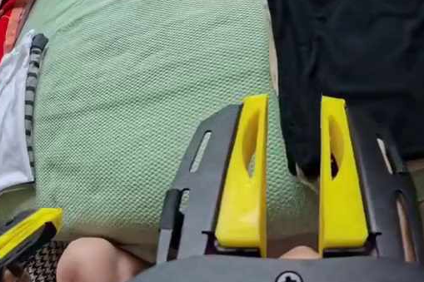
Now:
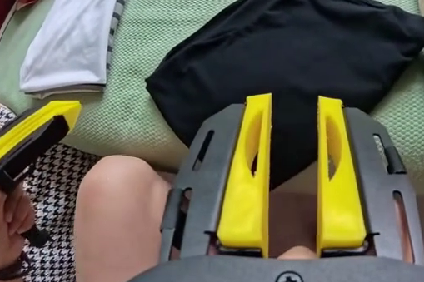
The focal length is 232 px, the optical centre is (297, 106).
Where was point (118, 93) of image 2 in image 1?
[45, 187]
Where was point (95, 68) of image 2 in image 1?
[23, 169]
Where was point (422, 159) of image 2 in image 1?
[292, 203]
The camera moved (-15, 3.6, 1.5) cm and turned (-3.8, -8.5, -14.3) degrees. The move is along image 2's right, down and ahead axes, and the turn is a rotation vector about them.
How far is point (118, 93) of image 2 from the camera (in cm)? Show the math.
In image 1: (45, 187)
Lens distortion: too large to triangulate
Estimated depth ~ 30.9 cm
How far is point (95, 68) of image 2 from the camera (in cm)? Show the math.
In image 1: (23, 169)
Lens distortion: too large to triangulate
Estimated depth ~ 29.3 cm
